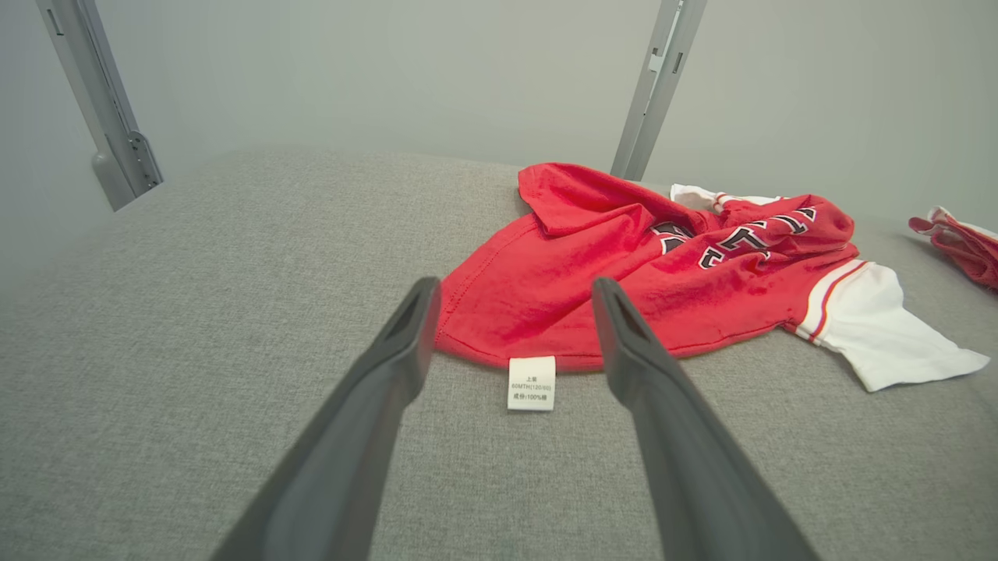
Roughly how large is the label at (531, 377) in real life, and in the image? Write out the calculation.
Actual size ≈ 2.8 cm
Endpoints: (530, 410), (532, 357)
Size in the image = √((532 − 530)² + (410 − 357)²) = 53 px
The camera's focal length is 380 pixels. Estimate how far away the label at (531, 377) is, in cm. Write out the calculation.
Depth = focal length × actual size / size in the image = 380 × 2.8 / 53 = 20.1 cm
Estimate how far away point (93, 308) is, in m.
0.225
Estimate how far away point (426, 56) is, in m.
0.671
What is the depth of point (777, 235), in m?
0.309
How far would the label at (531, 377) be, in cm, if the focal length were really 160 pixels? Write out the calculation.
Depth = focal length × actual size / size in the image = 160 × 2.8 / 53 = 8.5 cm
